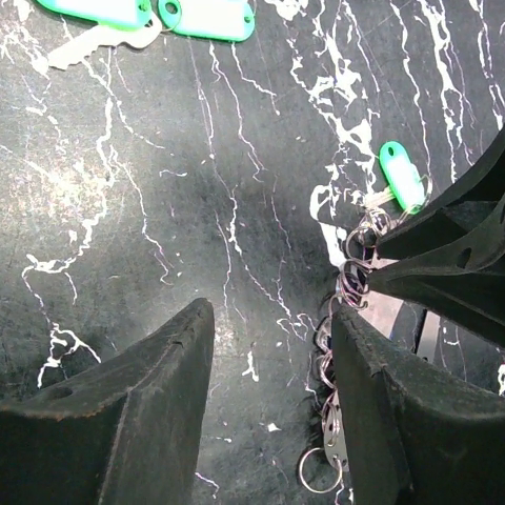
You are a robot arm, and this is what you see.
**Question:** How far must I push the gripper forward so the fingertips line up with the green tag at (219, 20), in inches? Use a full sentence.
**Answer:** The along-axis distance from the fingertips to the green tag at (219, 20) works out to 5.8 in.

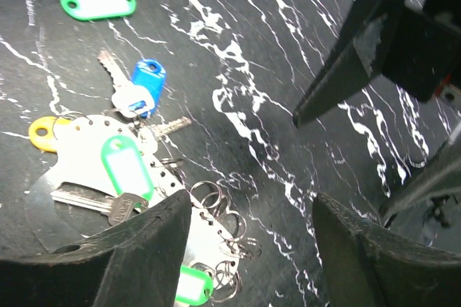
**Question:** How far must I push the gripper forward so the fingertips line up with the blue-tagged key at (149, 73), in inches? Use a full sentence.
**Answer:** The along-axis distance from the fingertips to the blue-tagged key at (149, 73) works out to 4.0 in.

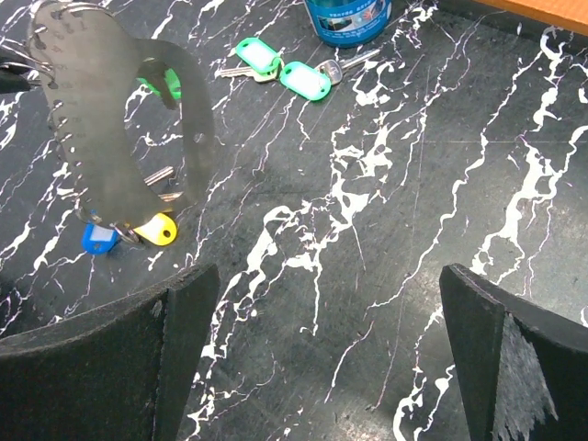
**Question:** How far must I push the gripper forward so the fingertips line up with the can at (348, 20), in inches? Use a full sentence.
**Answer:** The along-axis distance from the fingertips to the can at (348, 20) works out to 8.4 in.

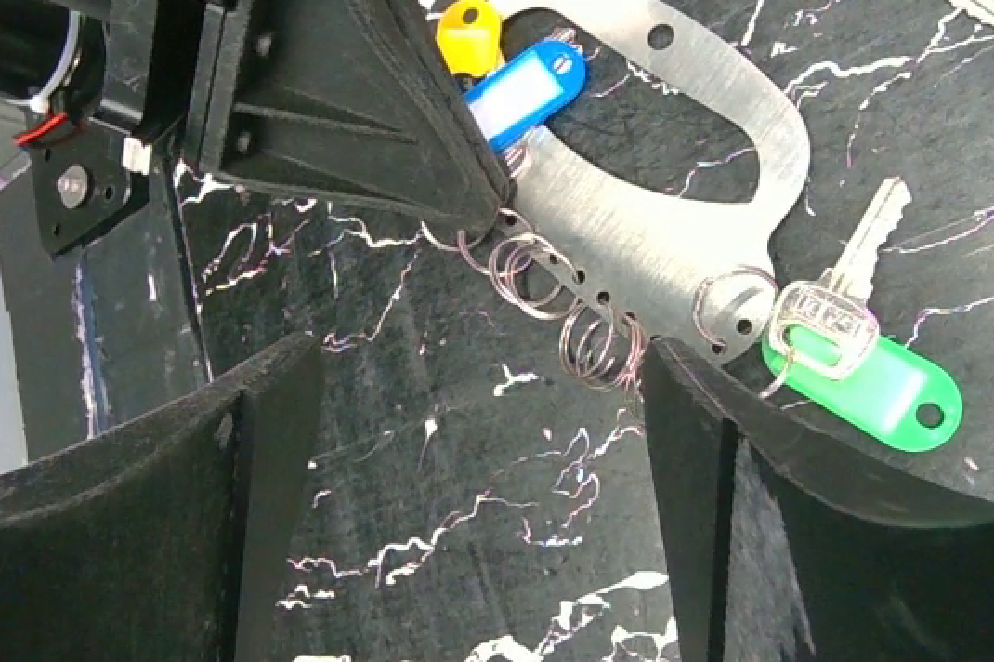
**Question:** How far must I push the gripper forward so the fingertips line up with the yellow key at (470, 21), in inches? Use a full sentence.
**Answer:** The along-axis distance from the fingertips to the yellow key at (470, 21) works out to 5.8 in.

